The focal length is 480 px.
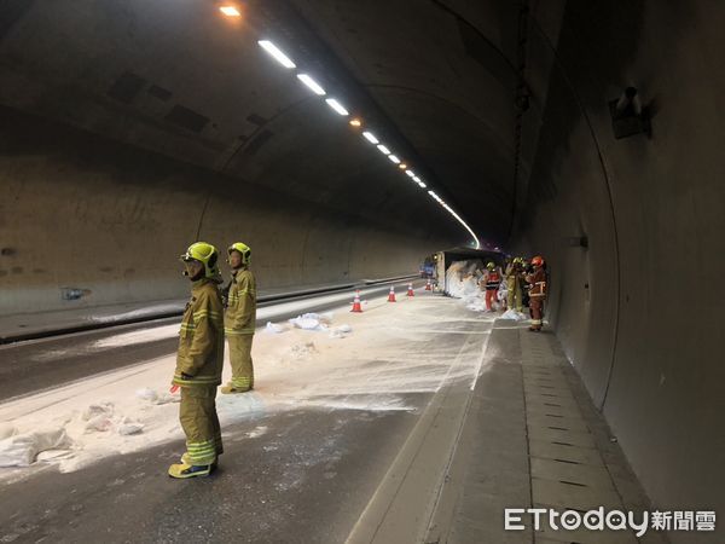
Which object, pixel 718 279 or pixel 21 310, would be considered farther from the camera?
pixel 21 310

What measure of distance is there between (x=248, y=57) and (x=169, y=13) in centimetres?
218

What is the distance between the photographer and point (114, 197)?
44.7ft

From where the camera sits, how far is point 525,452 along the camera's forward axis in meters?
4.30

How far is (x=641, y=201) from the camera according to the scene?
3830 millimetres

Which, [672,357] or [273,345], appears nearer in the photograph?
[672,357]

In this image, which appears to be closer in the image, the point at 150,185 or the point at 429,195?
the point at 150,185

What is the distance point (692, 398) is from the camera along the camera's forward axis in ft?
9.24

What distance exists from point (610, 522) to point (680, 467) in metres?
0.64

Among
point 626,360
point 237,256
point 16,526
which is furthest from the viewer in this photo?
point 237,256

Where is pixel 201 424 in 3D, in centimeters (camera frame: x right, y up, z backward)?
(-132, -125, -391)

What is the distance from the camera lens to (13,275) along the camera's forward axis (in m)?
11.8

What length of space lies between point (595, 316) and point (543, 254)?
337 inches

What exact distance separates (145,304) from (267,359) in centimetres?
920

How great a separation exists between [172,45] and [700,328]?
426 inches

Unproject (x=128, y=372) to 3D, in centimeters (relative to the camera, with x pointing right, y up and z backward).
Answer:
(-357, -154, -729)

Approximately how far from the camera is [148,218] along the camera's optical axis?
15094 millimetres

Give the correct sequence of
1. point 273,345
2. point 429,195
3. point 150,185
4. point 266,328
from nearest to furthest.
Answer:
point 273,345, point 266,328, point 150,185, point 429,195

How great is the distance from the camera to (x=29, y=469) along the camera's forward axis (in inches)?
160

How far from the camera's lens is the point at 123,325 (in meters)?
12.4

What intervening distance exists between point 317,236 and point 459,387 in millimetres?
20730

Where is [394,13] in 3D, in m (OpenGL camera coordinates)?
(0.52, 4.18, -7.74)

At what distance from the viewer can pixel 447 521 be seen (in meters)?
3.21
